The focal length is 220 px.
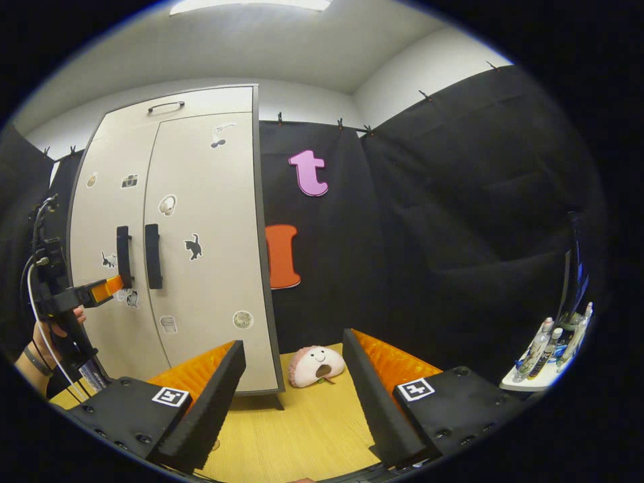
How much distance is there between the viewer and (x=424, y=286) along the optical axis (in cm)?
86.9

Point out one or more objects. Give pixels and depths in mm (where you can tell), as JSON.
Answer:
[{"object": "white tray", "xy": [527, 384]}, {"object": "small pink plush toy", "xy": [316, 365], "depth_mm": 630}, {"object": "handles", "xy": [153, 257], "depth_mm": 308}, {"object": "cabinet", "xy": [205, 235], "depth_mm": 375}, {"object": "wooden table", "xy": [299, 429]}]

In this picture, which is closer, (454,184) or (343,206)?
(454,184)

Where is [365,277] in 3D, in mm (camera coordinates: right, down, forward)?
(218, 196, 1022)

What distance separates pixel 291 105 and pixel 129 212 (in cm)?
183.5

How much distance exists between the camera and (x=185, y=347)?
325 mm

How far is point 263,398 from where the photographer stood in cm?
49.4

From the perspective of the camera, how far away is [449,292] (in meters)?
0.76

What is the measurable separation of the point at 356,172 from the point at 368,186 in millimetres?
103

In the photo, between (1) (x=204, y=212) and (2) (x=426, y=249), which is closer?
(1) (x=204, y=212)

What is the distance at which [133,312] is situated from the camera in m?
0.29

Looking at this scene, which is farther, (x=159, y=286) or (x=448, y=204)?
(x=448, y=204)

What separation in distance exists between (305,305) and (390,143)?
1.05 meters

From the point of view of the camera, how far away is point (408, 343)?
0.89 metres

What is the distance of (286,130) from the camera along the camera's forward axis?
40.54 inches

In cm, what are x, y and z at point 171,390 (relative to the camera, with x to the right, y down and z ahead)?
(-6.3, 7.6, 5.5)

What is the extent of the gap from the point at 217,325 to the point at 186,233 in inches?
8.67

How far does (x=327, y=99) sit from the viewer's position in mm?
1725
